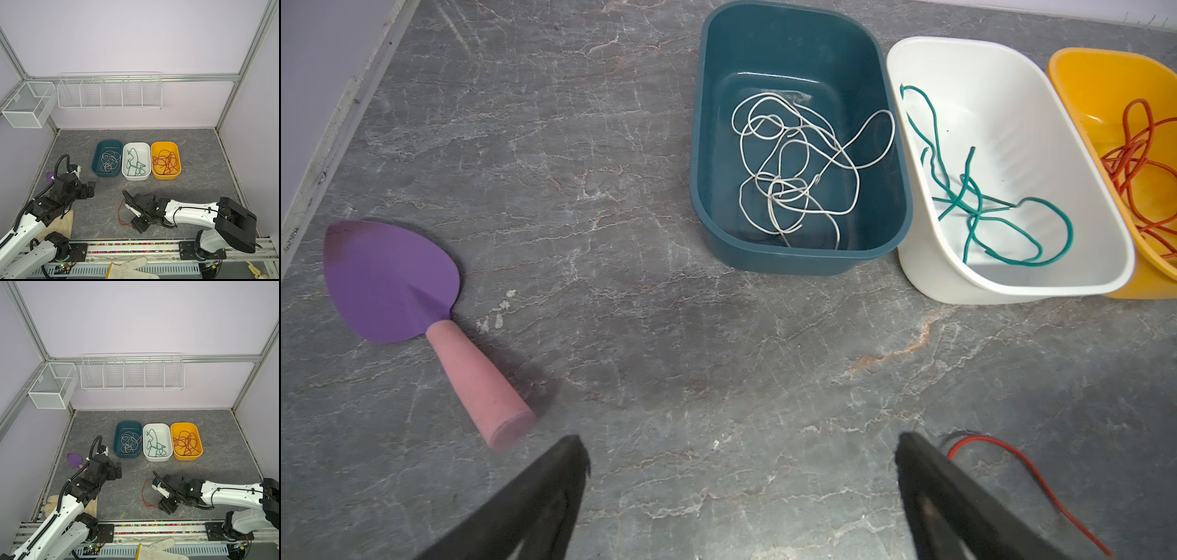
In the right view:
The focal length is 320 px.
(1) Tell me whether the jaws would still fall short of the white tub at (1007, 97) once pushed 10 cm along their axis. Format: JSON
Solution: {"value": true}
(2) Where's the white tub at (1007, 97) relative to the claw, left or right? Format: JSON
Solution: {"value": "right"}
